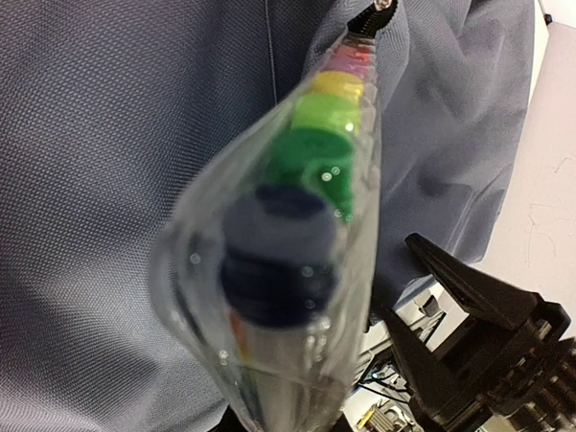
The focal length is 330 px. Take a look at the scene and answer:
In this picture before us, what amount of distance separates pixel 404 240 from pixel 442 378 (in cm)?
8.2

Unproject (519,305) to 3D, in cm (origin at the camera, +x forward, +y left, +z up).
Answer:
(14.0, -12.4, -4.9)

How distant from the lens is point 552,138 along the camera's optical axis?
516mm

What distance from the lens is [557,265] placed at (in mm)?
524

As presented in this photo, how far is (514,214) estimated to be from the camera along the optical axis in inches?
23.47

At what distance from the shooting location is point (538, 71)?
1.604ft

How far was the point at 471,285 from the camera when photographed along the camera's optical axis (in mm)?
152

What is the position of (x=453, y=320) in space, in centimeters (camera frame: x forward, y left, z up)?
(73.0, -42.1, -26.8)

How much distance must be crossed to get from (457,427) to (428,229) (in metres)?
0.12

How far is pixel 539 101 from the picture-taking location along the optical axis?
0.52 meters

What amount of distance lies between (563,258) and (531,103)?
33.5 centimetres

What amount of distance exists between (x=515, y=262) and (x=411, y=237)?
60.8cm

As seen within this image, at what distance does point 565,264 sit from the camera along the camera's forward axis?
0.51 meters

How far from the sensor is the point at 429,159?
19.5 cm

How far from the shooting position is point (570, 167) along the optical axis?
1.617 ft

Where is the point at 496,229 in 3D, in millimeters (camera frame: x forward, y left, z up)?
(626, -465, -33)
